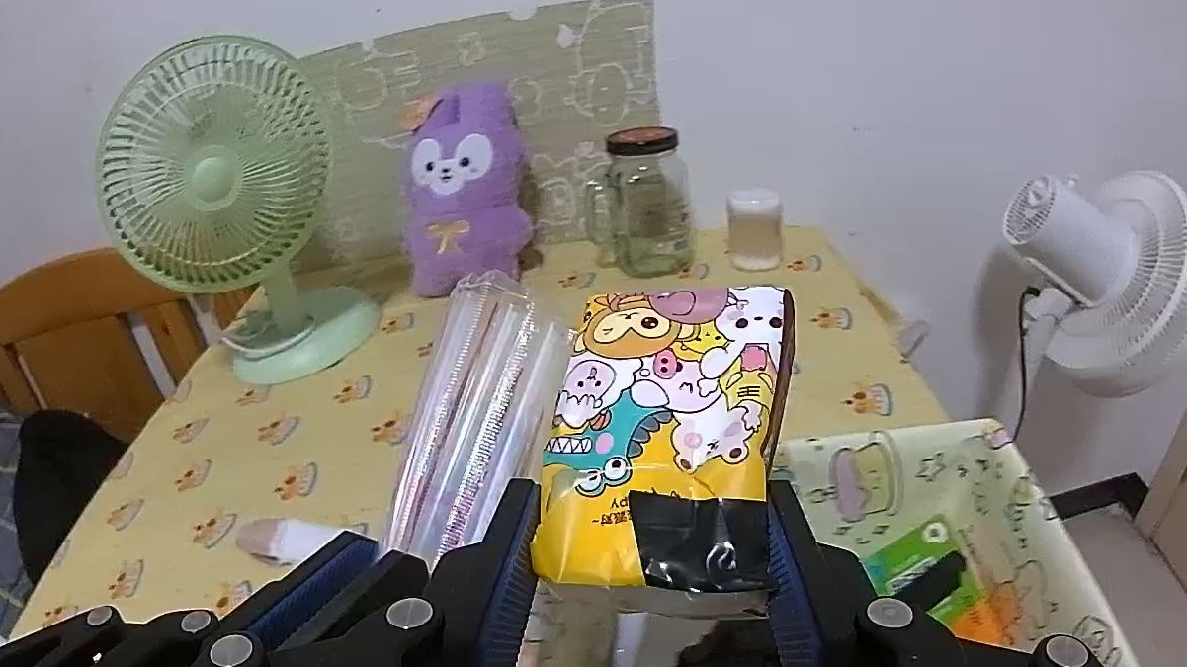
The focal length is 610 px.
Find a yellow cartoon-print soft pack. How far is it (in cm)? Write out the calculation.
Pixel: (672, 396)
Edge pixels: (552, 421), (771, 445)
Size in the image = √((771 - 552)² + (445 - 421)²) = 220 px
True size ≈ 4.4 cm
Distance from the camera = focal length × true size / size in the image = 610 × 4.4 / 220 = 12.2 cm
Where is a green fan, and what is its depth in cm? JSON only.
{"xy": [216, 137], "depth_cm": 35.9}
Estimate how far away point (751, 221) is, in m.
0.583
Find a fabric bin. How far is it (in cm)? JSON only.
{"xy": [963, 471], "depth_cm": 24.4}
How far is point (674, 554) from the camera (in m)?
0.101
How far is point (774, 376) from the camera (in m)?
0.121
